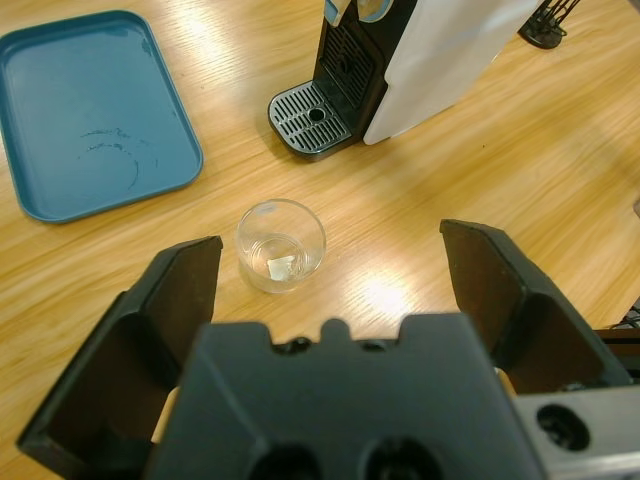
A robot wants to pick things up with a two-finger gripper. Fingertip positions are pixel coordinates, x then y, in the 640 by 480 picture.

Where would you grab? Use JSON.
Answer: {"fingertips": [[227, 250], [303, 198]]}

